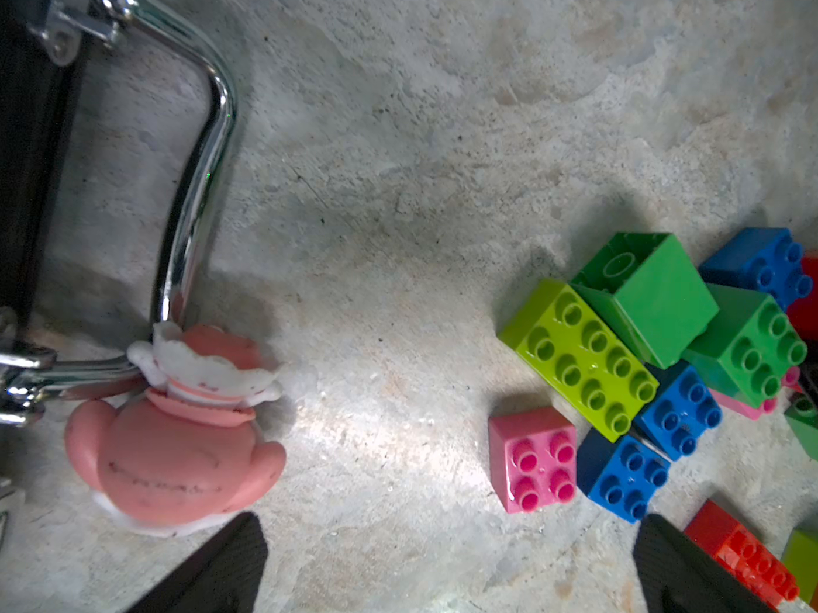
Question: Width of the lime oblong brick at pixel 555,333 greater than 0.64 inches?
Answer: yes

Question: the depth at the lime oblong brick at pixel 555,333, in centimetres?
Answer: It's about 14.9 centimetres away.

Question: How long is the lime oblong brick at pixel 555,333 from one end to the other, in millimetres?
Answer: I'd say 65 millimetres.

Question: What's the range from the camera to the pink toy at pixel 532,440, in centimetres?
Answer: Its depth is about 15.6 centimetres.

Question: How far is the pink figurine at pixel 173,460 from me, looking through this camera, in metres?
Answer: Looks like 0.109 metres.

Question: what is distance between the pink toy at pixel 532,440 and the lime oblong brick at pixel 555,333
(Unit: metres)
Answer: Straight line: 0.041 metres.

